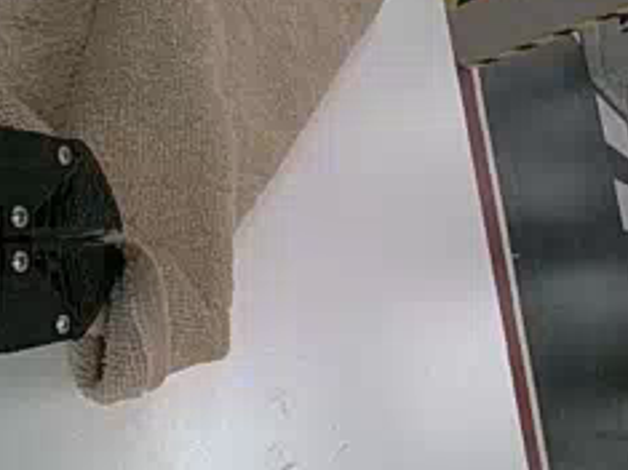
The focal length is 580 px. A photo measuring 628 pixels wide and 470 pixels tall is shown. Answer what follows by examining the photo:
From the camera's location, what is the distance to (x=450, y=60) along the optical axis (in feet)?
1.832

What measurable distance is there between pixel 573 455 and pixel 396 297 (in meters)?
3.445

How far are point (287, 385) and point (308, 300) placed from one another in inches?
1.97

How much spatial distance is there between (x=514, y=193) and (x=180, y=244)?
3.283m

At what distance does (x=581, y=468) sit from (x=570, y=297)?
3.527ft

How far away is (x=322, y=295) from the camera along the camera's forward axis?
0.333 meters

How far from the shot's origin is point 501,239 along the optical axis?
9.667ft

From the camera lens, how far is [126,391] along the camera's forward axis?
0.217m

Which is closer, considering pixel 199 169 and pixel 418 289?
pixel 199 169

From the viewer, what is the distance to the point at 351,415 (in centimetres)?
33.4

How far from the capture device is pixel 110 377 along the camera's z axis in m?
0.216

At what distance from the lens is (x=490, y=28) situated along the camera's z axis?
2567 millimetres

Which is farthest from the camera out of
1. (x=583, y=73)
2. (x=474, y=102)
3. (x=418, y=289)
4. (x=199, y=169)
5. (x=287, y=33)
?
(x=583, y=73)

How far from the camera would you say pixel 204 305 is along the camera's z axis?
253mm

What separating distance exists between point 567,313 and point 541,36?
1.873 meters

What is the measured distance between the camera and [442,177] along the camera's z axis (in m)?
0.494

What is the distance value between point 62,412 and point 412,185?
31.0 centimetres

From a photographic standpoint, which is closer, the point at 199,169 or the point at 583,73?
the point at 199,169

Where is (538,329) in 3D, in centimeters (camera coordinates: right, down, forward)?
(124.5, 52.6, 320.3)

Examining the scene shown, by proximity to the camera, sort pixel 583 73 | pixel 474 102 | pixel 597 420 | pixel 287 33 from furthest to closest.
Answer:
pixel 583 73, pixel 597 420, pixel 474 102, pixel 287 33

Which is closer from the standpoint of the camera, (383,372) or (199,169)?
(199,169)

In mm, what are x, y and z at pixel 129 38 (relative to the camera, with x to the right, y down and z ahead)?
(-79, -84, 247)

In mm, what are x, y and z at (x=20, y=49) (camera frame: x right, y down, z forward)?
(-116, -73, 227)
